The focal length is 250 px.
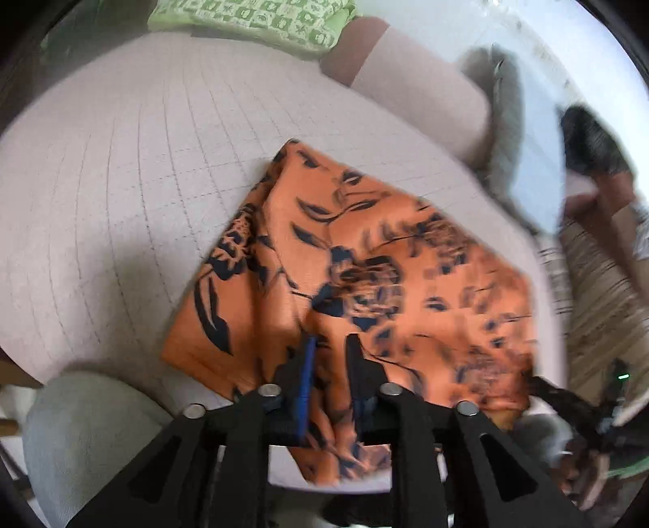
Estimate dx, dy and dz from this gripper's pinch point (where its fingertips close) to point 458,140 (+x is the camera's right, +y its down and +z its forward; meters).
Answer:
(0.359, -0.392, 0.396)

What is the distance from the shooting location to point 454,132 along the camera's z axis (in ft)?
1.679

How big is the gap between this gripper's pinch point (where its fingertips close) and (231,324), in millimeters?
61

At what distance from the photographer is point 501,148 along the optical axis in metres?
0.452

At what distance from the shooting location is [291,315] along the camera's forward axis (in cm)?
14.3

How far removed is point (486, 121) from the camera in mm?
492

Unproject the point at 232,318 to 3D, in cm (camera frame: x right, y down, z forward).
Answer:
(-5.9, 2.8, 15.0)

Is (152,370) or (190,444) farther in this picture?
(152,370)

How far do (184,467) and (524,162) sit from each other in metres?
0.754

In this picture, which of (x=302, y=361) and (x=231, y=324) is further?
(x=231, y=324)

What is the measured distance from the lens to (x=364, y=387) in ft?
0.247

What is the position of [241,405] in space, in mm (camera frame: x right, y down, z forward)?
(-25, 40, 66)

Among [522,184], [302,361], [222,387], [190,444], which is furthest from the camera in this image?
[522,184]

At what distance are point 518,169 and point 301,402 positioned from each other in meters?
0.672

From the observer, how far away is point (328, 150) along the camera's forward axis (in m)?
0.358

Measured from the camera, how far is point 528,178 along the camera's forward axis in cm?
44.7

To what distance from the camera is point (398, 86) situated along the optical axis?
0.465 m

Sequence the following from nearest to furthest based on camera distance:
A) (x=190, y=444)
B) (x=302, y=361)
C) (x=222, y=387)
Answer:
(x=190, y=444)
(x=302, y=361)
(x=222, y=387)

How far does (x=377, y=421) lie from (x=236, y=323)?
0.112 metres

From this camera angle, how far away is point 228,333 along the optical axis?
0.484 ft

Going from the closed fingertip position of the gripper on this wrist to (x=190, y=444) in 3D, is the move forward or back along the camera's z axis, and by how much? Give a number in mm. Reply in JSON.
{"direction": "back", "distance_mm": 82}

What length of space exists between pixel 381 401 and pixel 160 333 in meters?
0.183

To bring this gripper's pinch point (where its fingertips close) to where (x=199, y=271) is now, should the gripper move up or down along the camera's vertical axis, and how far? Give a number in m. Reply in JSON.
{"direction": "up", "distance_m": 0.038}

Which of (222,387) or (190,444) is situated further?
(222,387)

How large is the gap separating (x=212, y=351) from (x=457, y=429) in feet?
0.464

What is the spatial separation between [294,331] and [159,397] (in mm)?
129

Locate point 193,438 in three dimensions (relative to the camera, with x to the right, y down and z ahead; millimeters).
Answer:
(-36, 44, 51)
